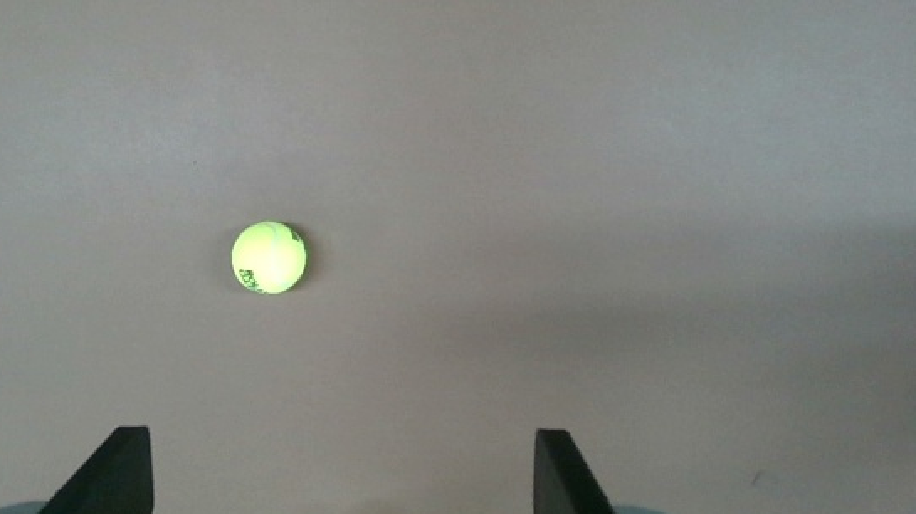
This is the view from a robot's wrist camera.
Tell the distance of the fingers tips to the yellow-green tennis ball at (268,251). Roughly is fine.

approx 44 centimetres

